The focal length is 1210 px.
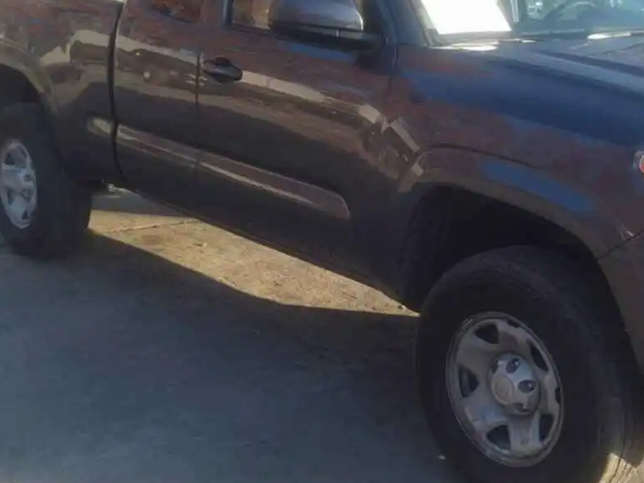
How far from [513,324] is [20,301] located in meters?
3.02

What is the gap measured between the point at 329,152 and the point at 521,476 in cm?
140

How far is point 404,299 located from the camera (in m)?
4.35

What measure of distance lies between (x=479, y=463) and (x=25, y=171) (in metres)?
3.48

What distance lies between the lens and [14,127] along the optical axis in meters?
6.44

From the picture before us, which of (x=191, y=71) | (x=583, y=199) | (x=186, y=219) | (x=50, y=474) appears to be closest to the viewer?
(x=583, y=199)

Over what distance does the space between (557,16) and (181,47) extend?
1618mm

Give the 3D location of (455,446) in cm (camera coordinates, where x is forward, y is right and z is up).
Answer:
(403, 45, -68)

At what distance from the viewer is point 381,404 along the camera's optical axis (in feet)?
15.6

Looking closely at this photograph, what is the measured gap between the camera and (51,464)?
428 centimetres

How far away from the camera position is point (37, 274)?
6449mm

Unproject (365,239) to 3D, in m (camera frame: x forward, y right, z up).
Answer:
(4.38, 0.16, 0.01)

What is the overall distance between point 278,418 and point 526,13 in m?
1.81

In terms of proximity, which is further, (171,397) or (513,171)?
(171,397)

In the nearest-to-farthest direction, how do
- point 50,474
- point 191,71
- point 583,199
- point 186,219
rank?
1. point 583,199
2. point 50,474
3. point 191,71
4. point 186,219

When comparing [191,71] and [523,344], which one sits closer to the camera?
[523,344]

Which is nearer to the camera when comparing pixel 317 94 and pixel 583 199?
pixel 583 199

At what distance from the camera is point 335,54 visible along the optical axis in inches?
175

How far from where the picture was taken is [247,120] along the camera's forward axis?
16.0ft

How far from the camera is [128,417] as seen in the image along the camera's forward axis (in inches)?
183

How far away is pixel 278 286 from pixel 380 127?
2218 millimetres

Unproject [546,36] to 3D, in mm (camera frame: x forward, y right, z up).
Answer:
(4472, 838, 767)

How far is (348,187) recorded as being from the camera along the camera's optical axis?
4.41 metres
